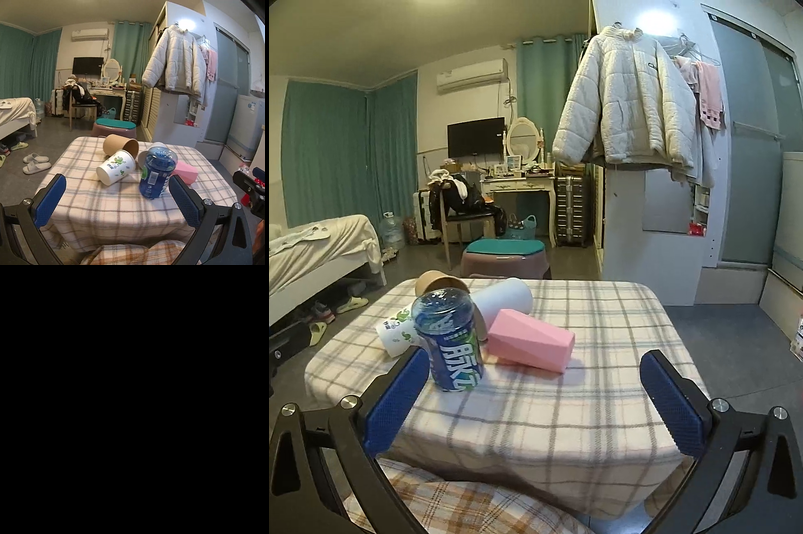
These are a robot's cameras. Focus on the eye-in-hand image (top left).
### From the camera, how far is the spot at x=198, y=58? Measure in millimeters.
985mm.

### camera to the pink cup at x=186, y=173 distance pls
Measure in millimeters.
About 308mm.

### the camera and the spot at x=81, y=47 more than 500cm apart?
no

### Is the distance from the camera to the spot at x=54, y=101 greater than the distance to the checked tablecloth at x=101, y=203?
yes

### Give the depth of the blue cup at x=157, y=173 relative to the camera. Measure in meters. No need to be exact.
The camera is 0.24m from the blue cup at x=157, y=173.

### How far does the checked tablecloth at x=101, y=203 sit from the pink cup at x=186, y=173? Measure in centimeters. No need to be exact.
Looks like 23cm.

